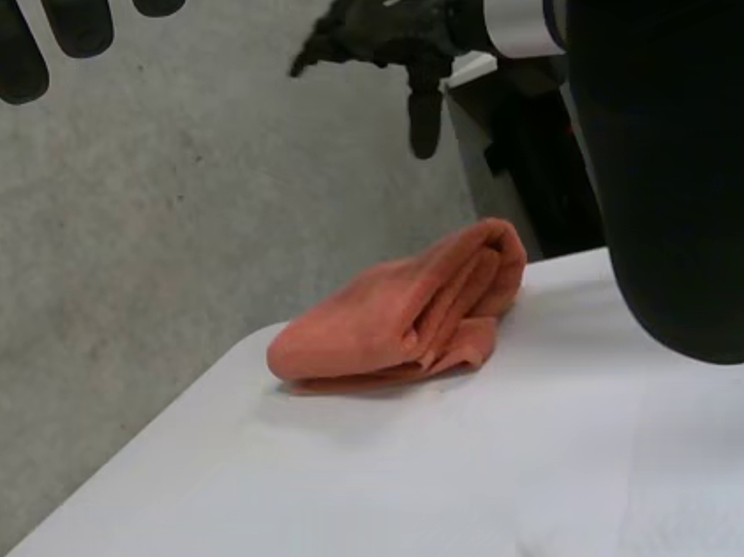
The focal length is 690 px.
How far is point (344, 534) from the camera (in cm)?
43.4
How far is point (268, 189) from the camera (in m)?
1.071
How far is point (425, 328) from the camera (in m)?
0.564
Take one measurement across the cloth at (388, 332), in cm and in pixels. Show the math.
Actual size ≈ 24.5 cm
Endpoints: (281, 378), (523, 276)
Size in the image = √((523 - 281)² + (378 - 276)²) = 263 px
